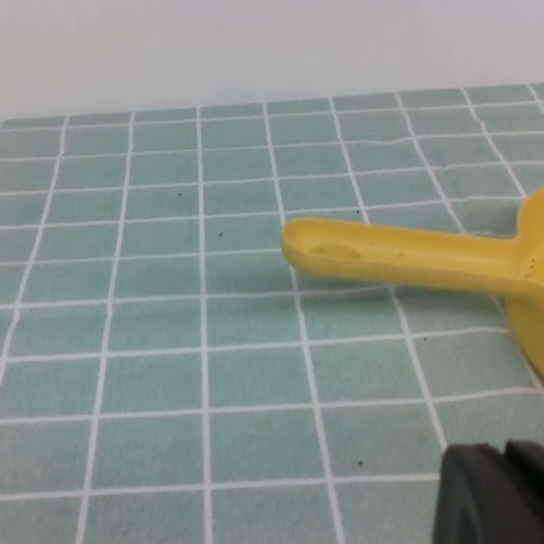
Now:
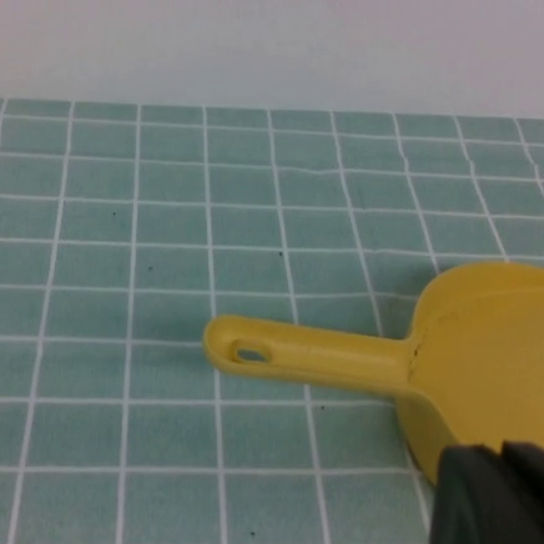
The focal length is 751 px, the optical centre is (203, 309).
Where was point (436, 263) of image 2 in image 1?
hidden
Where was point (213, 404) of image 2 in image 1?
[301, 345]
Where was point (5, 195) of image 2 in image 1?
[70, 189]
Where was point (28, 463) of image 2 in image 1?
[102, 411]
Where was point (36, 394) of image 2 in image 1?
[108, 350]
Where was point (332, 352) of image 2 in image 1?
[428, 253]
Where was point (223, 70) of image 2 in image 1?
[280, 59]
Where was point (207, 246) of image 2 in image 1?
[279, 212]
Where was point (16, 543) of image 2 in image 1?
[93, 485]
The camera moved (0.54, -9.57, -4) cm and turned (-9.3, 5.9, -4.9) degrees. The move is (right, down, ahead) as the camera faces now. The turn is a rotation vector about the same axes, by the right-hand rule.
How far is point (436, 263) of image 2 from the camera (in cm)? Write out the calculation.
Match in image 1: hidden, so can't triangulate
Depth by eye: about 51.8 cm
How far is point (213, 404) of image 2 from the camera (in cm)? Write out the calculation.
Match in image 1: (301, 345)
Lens distortion: small
Without the rotation = (301, 345) rotated by (9.3, -5.9, 4.9) degrees = (225, 228)
Parallax in y = 228 - 404 = -176 px
Pixels from centre = 228 - 309 = -81 px
Depth = (focal length * move down - pixels from centre * move ahead) / parallax = (751 * (-9.57) - (-81) * (-4)) / (-176) = (-7187.07 - 324) / (-176) = -7511.07 / (-176) = 42.7 cm
